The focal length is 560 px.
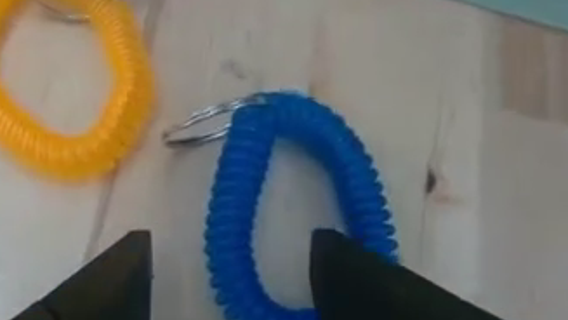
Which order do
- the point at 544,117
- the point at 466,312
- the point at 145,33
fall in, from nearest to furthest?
1. the point at 466,312
2. the point at 145,33
3. the point at 544,117

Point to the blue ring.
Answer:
(296, 226)

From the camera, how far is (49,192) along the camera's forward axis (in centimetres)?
11.7

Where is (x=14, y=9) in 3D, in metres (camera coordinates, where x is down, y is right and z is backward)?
(-0.037, -0.065, -0.127)

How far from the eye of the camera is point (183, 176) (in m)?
0.127

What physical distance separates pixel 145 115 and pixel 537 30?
4.42 inches

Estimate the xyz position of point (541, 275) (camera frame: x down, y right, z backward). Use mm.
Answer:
(27, 59, -145)

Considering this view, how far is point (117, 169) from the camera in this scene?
12.3 centimetres

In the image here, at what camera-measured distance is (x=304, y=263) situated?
5.08 inches

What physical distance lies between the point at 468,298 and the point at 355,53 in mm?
65

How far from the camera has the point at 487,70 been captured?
0.160 metres

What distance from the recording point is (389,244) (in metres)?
0.128

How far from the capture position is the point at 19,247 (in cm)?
11.2

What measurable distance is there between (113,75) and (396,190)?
0.073 meters

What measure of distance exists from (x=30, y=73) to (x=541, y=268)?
129mm

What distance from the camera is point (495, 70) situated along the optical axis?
16.0cm

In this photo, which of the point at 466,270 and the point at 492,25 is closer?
the point at 466,270
